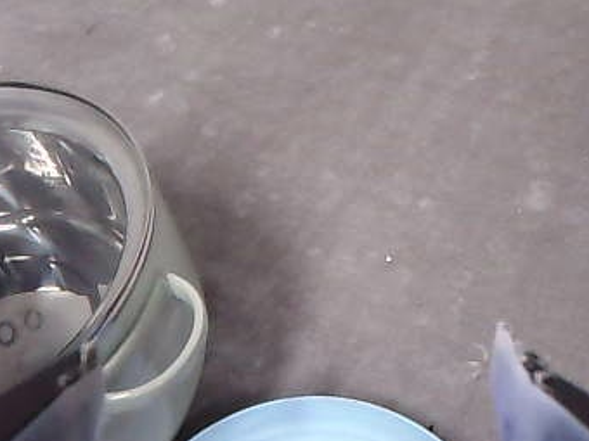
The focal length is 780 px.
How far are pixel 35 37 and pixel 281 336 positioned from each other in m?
0.419

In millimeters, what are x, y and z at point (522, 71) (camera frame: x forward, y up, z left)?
(606, 116, -177)

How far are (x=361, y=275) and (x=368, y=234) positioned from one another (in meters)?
0.035

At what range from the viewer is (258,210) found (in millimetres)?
549

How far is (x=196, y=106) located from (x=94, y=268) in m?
0.189

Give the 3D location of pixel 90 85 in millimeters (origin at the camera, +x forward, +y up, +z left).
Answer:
(670, 116, 174)

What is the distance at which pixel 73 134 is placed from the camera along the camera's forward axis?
0.433 m

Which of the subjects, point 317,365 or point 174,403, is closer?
point 174,403

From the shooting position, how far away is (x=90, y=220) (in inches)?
19.06

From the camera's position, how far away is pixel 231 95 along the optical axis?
0.636 meters

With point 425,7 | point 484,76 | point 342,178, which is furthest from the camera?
point 425,7

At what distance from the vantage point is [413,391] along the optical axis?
44.4 cm

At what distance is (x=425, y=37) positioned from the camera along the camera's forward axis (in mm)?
651

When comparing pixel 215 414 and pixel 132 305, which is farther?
pixel 215 414

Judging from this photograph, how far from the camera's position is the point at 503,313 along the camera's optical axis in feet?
1.536

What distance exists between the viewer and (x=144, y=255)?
362 millimetres

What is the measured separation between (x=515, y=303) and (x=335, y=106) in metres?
0.222

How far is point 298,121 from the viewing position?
604mm

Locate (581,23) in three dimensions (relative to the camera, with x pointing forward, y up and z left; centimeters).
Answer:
(63.6, 16.1, -23.4)

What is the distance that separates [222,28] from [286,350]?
0.342 m

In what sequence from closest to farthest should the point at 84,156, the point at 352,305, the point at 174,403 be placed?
1. the point at 174,403
2. the point at 84,156
3. the point at 352,305

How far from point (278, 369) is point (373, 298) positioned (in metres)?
0.075

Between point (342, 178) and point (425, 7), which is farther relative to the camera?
point (425, 7)
